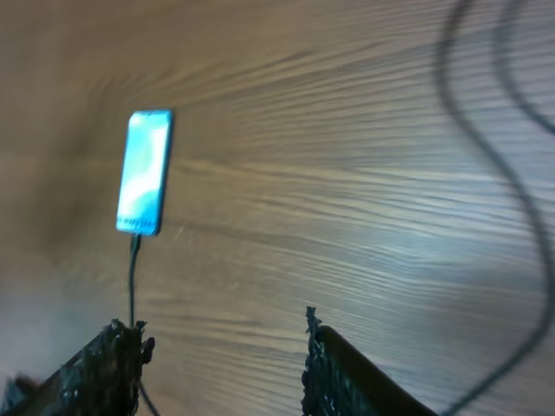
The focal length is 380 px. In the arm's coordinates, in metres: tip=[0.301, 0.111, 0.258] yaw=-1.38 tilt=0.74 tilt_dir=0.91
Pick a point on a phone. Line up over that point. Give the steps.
Phone: pixel (150, 121)
Spot straight below the gripper: (389, 274)
Error right in the picture ≈ -0.279 m
Error up in the picture ≈ 0.183 m
Picture right, in the arm's axes = (cos(yaw), sin(yaw)) = (cos(-1.38), sin(-1.38)) = (0.190, -0.982)
Picture up, in the arm's axes = (-sin(yaw), cos(yaw)) = (0.982, 0.190)
Move = error right × picture right + error up × picture up = -0.279 × (0.190, -0.982) + 0.183 × (0.982, 0.190) = (0.127, 0.309) m
New position = tip + move = (0.301, 0.111) + (0.127, 0.309) = (0.428, 0.420) m
Distance to move = √(0.127² + 0.309²) = 0.334 m
Lined up before moving (within 0.02 m)? 0.334 ≥ 0.02, so no
